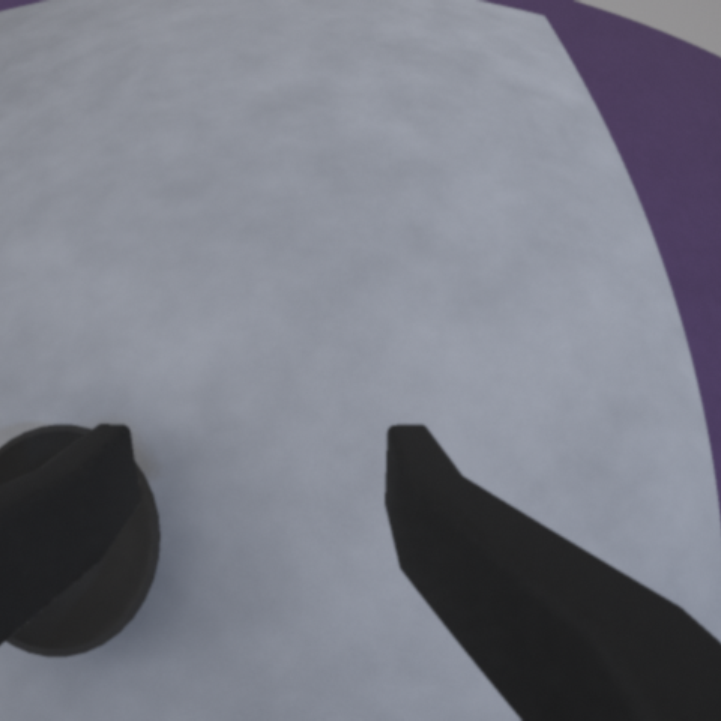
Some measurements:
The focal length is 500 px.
Figure out whether the point at (101, 693) lies left or right of the hand.
=> Left
How far ahead of the fingertips is the point at (143, 609), measured along the gripper's pointing direction?
=> 1.6 inches
Does the TCP fall short of the point at (233, 350) after 10 inches along its heading?
=> No
Which side of the fingers is the point at (143, 609) on, and how far over?
=> Left: 2.2 inches
